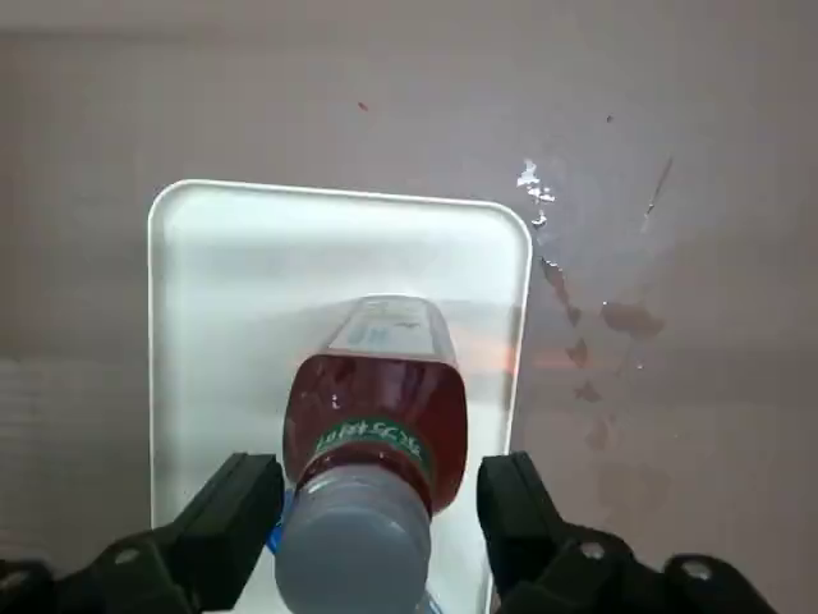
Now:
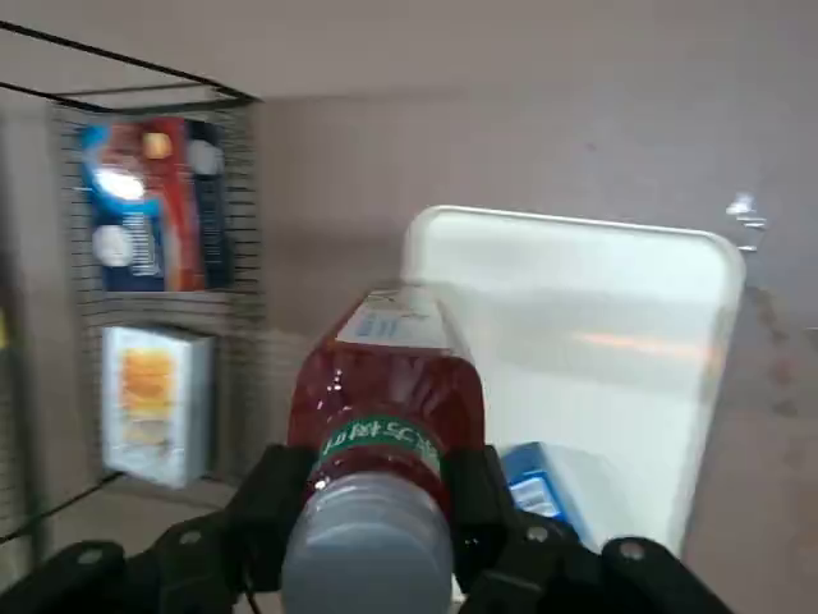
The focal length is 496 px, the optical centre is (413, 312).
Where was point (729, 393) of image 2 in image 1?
[533, 380]
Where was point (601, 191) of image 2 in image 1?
[381, 159]
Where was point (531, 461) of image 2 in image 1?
hidden
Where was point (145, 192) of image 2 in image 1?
out of view
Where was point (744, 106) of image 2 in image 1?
[521, 65]
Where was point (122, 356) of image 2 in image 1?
out of view
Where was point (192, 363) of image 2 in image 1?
out of view
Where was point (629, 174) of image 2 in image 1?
[410, 139]
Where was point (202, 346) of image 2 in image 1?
out of view
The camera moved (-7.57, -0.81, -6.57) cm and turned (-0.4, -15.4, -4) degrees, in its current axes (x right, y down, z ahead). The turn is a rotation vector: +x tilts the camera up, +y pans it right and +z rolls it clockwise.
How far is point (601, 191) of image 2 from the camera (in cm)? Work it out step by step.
In image 1: (381, 159)
Lens distortion: small
Without the rotation = (381, 159) rotated by (0.4, 15.4, 4) degrees = (527, 155)
Shift in x = 527 − 601 = -74 px
Pixels from centre = 527 − 413 = 114 px
Depth = (focal length × move right − pixels from centre × move ahead) ÷ shift = (496 × (-7.57) − 114 × (-6.57)) ÷ (-74) = (-3754.72 − (-748.98)) ÷ (-74) = -3005.74 ÷ (-74) = 40.6 cm
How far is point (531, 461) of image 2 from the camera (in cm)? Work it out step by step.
In image 1: hidden, so can't triangulate
Estimated depth ≈ 41.6 cm
